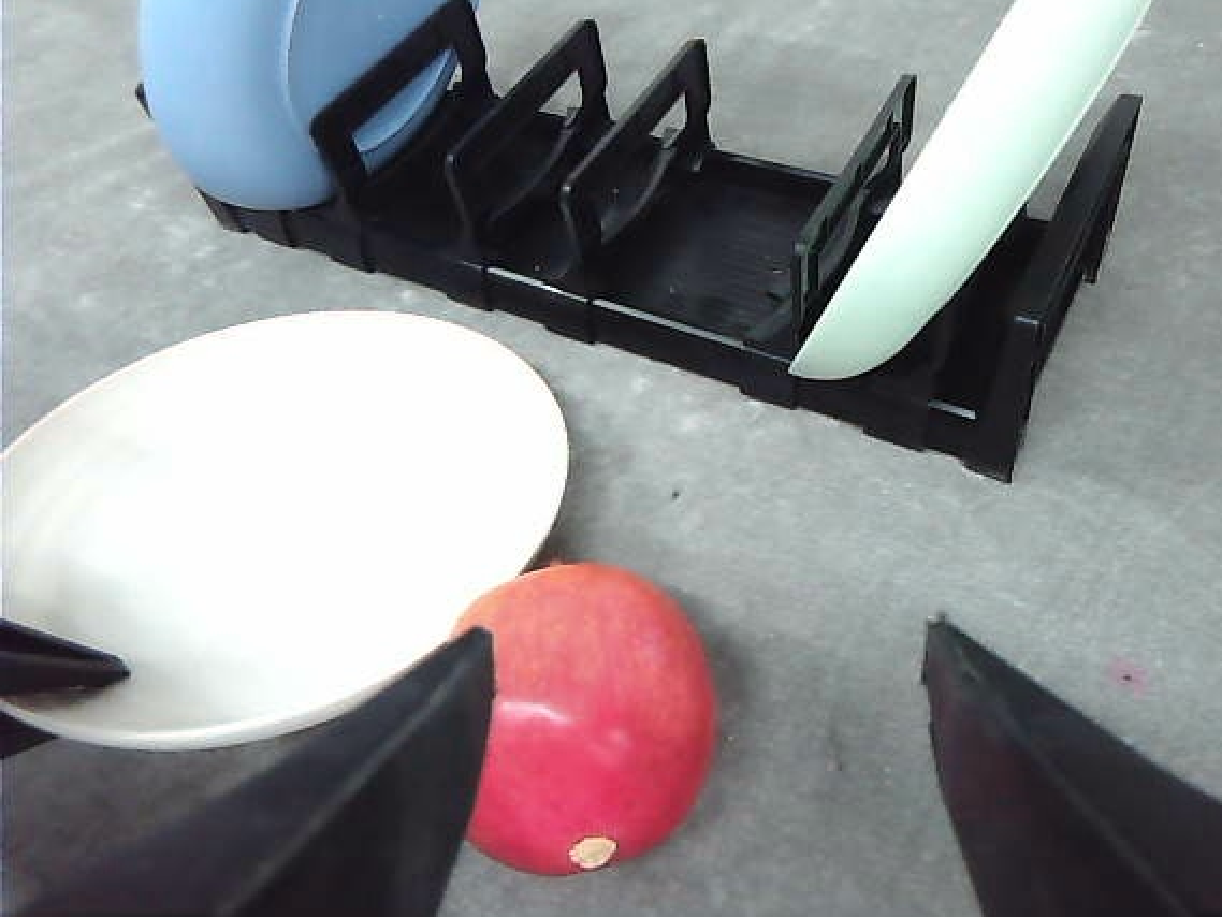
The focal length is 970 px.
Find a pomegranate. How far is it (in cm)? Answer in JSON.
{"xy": [604, 711], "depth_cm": 23.9}
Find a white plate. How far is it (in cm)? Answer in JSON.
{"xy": [265, 514], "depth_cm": 37.1}
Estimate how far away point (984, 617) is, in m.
0.309
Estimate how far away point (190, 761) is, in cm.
31.5
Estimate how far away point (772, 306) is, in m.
0.398
